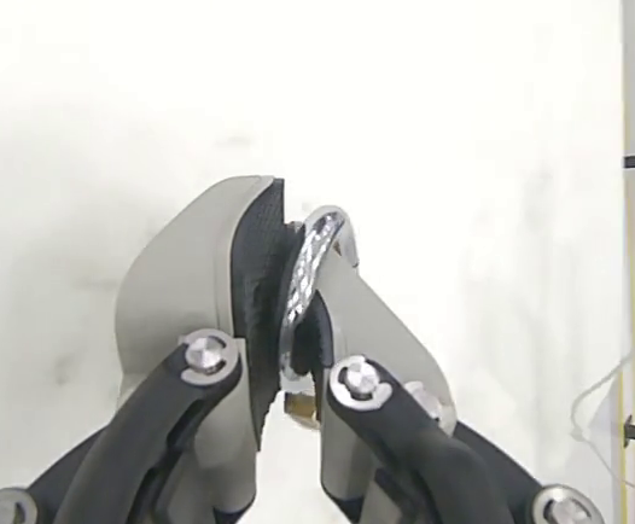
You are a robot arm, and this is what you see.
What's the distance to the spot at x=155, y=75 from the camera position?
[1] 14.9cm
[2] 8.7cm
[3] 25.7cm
1
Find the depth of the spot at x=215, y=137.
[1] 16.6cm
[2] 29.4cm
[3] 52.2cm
1
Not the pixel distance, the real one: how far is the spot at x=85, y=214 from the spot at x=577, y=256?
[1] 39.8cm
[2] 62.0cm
1
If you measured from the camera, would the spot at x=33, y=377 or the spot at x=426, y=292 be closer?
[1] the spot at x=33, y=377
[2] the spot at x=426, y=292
1
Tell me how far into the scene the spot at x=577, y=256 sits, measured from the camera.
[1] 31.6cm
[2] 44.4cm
2
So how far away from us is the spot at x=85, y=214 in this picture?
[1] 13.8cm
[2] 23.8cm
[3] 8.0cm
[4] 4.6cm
1
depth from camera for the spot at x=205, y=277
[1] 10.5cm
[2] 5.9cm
1
